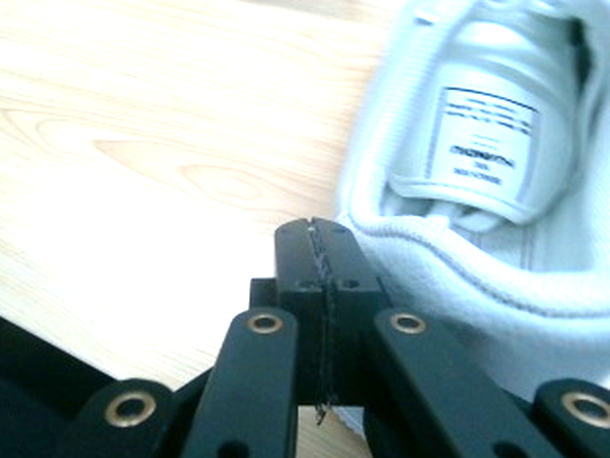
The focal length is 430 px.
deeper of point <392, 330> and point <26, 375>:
Point <26, 375>
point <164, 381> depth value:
0.166 meters
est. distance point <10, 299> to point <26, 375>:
0.037 meters
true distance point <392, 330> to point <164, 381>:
0.127 meters
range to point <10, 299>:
0.182 meters
